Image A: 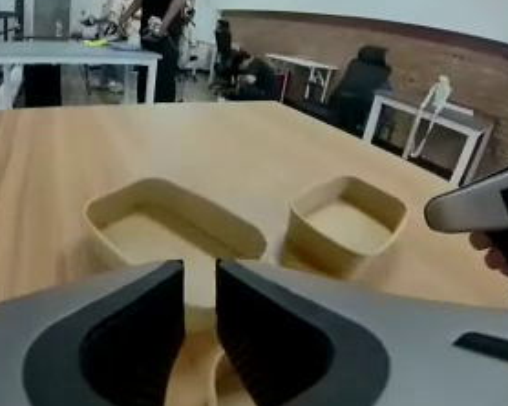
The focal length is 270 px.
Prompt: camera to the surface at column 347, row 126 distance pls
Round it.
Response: 2.3 metres

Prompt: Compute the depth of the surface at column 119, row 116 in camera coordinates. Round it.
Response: 0.5 metres

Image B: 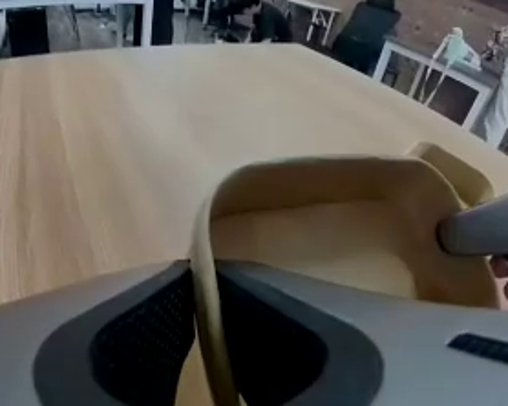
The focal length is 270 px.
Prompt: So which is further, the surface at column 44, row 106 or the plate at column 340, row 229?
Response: the surface at column 44, row 106

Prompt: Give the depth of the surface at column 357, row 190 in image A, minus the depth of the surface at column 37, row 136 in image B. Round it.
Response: 0.2 metres

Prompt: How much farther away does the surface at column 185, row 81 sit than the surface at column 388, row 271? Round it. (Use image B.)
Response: 0.2 metres

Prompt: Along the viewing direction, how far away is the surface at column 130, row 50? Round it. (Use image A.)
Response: 1.6 metres

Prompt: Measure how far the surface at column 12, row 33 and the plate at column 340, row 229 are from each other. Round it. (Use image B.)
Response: 2.9 metres

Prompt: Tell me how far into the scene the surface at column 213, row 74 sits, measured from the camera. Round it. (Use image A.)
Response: 4.4 metres

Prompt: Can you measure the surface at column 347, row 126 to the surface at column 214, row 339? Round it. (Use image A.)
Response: 2.4 metres

